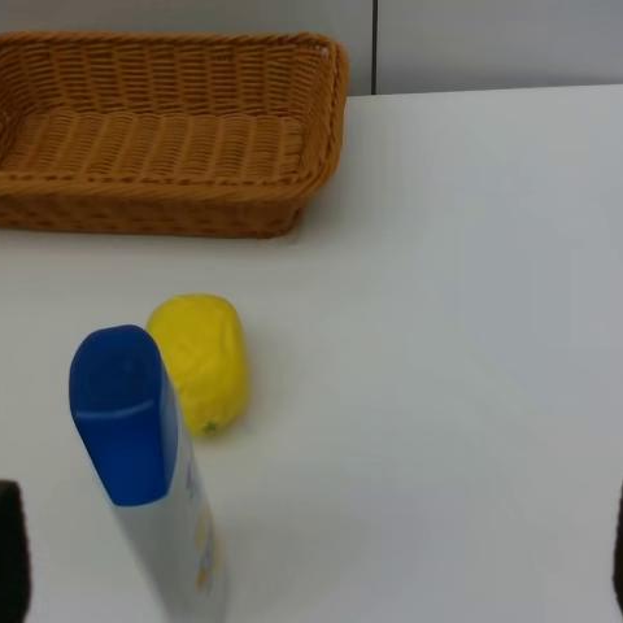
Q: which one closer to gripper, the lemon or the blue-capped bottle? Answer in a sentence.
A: Of the lemon and the blue-capped bottle, the one the claw is nearest to is the blue-capped bottle.
